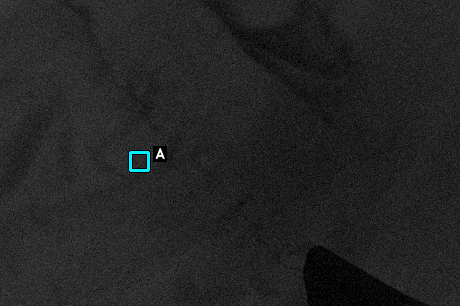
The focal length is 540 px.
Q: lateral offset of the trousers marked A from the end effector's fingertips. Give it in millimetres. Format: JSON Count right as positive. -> {"right_mm": -6}
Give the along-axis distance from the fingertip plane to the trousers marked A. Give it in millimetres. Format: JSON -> {"value_mm": 82}
